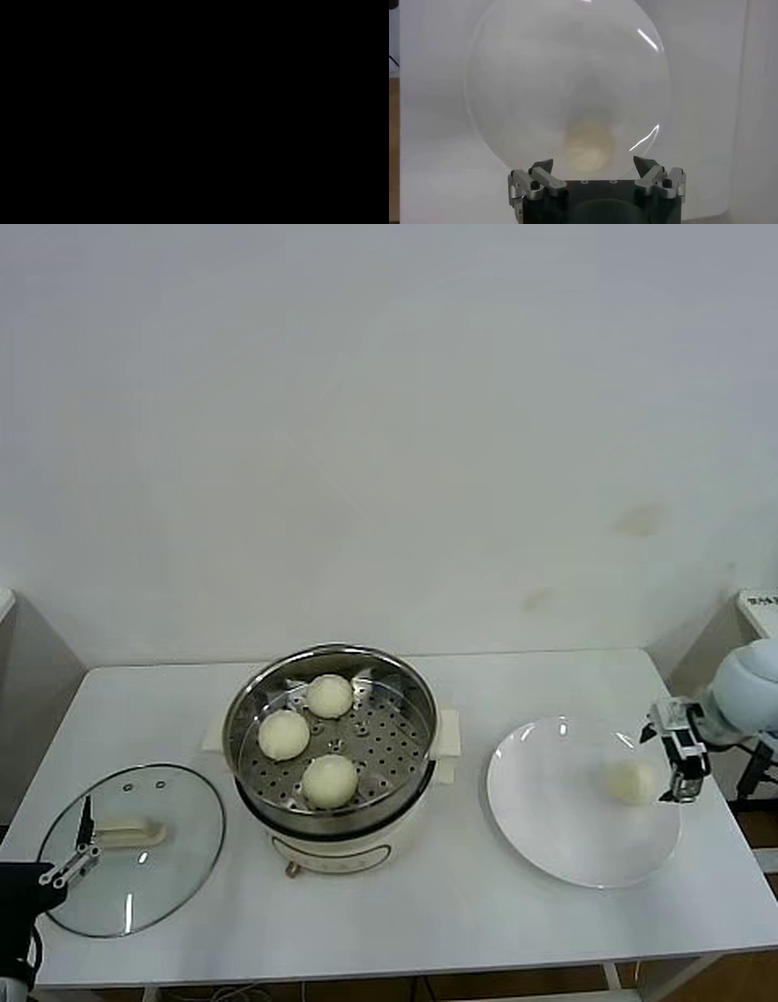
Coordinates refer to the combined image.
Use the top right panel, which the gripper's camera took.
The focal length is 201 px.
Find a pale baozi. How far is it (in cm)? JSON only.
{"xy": [588, 145], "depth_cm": 32.9}
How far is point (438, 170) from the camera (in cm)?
27.7
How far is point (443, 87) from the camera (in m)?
0.272
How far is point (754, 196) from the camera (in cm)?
39.4
